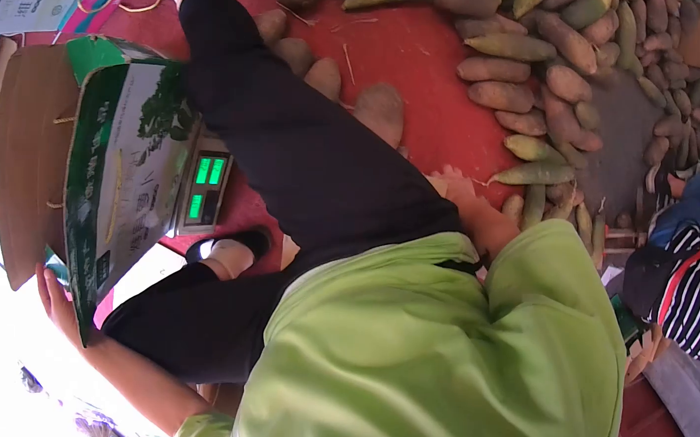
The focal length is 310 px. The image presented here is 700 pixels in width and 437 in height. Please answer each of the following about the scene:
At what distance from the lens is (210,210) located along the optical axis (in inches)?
24.82

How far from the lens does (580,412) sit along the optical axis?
0.106 meters

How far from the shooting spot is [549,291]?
0.199m

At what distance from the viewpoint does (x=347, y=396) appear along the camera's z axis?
0.614 feet

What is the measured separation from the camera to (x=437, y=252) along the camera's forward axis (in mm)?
331

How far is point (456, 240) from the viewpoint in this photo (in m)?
0.339

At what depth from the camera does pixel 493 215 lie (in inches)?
16.04

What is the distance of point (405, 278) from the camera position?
0.979 feet

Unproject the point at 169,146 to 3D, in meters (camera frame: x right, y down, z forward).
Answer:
(-0.279, -0.113, 0.401)

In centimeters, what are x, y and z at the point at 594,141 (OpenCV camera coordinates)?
(62.8, -20.4, 57.7)

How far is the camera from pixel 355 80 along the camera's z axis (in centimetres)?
57.3

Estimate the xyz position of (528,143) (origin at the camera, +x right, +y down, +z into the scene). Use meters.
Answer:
(0.399, -0.171, 0.582)

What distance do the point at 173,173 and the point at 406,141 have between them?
0.471m
